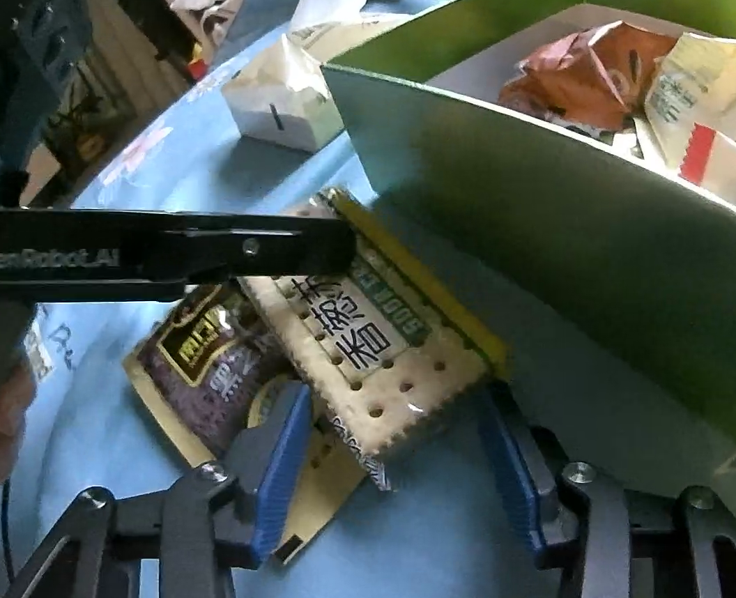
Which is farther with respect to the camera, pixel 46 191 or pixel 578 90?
pixel 46 191

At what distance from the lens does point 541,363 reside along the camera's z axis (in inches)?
4.94

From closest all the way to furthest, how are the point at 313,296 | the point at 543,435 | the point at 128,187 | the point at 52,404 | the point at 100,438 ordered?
the point at 543,435
the point at 313,296
the point at 100,438
the point at 52,404
the point at 128,187

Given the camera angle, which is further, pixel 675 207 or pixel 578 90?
pixel 578 90

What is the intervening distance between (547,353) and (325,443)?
75mm

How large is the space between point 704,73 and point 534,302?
115mm

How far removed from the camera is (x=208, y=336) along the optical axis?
154mm

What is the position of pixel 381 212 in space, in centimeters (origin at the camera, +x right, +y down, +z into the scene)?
(0.6, -4.0, 19.6)

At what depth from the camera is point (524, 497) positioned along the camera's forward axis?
0.073 metres

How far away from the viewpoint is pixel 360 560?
4.19 inches

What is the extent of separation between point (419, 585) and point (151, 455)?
113 millimetres

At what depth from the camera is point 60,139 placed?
5.412 feet

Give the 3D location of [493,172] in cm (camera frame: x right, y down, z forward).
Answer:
(3.5, -3.5, 11.3)

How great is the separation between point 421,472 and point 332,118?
20.1 centimetres

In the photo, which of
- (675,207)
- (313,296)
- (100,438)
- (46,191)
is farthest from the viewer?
(46,191)

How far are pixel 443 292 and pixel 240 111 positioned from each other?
0.712ft

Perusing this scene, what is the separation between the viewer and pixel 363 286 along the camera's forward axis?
0.137m

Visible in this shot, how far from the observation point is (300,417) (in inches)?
4.07

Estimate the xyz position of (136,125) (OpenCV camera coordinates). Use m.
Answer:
(-1.193, -0.864, 1.835)

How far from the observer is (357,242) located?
146 mm

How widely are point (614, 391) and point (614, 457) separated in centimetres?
2.1

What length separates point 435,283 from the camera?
0.131 metres

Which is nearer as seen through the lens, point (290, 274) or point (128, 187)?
point (290, 274)
